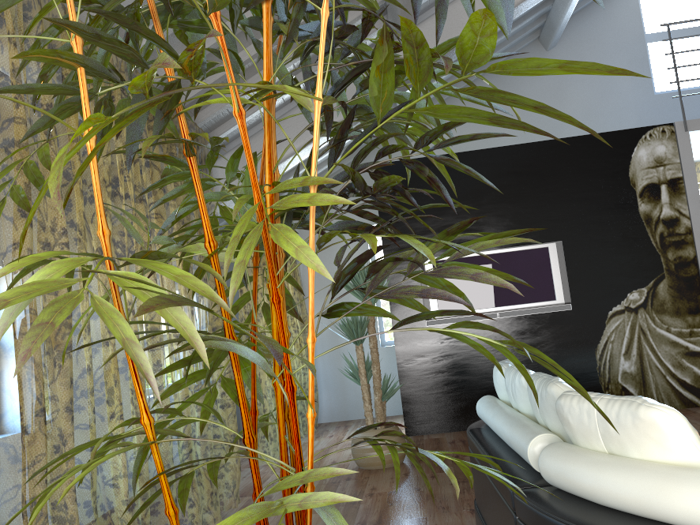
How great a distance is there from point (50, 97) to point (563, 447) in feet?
32.2

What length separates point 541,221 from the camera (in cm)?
658

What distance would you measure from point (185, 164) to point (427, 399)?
569 centimetres

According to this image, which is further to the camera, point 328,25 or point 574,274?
point 574,274

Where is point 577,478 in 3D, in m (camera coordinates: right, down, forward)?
(0.57, 0.54, 1.78)

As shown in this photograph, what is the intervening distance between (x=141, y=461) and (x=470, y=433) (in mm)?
2283

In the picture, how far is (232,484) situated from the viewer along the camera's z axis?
11.1 metres

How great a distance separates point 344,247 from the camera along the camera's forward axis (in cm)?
107

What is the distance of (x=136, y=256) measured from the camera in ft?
2.94

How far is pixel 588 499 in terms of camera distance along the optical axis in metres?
1.77

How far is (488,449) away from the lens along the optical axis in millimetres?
2711

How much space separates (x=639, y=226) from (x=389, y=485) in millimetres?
3561

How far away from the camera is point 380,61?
0.71 m

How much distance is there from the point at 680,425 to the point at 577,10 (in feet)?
25.6

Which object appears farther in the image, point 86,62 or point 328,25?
point 328,25

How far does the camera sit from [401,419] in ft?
25.5

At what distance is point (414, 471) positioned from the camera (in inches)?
194

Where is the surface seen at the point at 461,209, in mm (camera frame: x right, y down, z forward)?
(1062, -504, 6663)

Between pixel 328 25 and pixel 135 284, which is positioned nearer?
pixel 135 284

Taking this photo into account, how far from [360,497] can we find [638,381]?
10.7 ft

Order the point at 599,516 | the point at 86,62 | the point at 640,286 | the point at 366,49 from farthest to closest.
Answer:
the point at 640,286 > the point at 599,516 > the point at 366,49 > the point at 86,62

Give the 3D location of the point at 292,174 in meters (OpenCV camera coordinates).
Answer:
(-0.62, -0.95, 7.60)

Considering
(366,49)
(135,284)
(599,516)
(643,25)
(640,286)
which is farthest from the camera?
(643,25)
